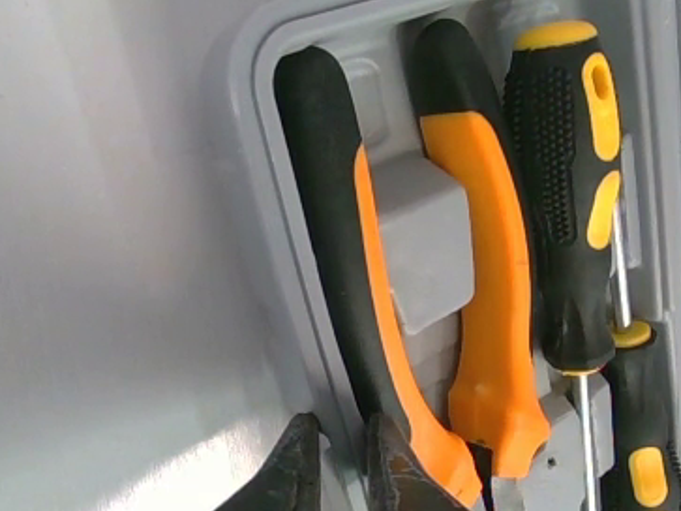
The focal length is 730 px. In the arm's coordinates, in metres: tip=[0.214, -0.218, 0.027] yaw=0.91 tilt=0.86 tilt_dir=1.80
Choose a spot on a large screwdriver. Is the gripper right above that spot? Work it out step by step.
Large screwdriver: pixel (559, 92)
Going straight down, the gripper lands at: (343, 434)
Gap right in the image: about 0.048 m
Gap up in the image: about 0.067 m
Image right, in the arm's axes = (cos(yaw), sin(yaw)) = (cos(0.91), sin(0.91)) = (0.614, 0.790)
Image up, in the arm's axes = (-sin(yaw), cos(yaw)) = (-0.790, 0.614)
Move = gap right * image right + gap up * image up = 0.048 * (0.614, 0.790) + 0.067 * (-0.790, 0.614) = (-0.023, 0.079) m
New position = tip + move = (0.214, -0.218) + (-0.023, 0.079) = (0.191, -0.139) m
Length of the move = sqrt((-0.023)^2 + 0.079^2) = 0.082 m
Lined up (within 0.02 m)? 0.082 >= 0.02, so no
